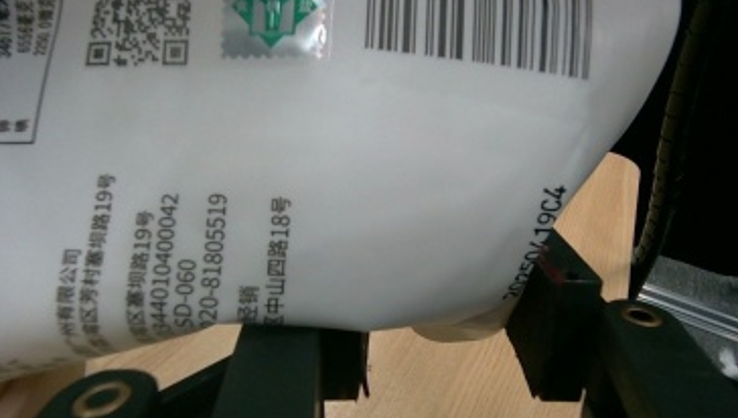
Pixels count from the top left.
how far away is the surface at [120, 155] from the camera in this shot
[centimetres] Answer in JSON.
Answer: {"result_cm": 5.9}
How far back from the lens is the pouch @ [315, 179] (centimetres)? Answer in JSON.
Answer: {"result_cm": 5.9}
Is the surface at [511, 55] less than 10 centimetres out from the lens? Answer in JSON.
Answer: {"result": true}
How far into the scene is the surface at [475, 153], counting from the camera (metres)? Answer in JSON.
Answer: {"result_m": 0.060}
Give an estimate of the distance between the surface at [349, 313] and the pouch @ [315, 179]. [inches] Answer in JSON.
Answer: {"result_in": 0.8}
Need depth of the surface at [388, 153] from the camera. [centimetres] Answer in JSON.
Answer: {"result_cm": 5.9}
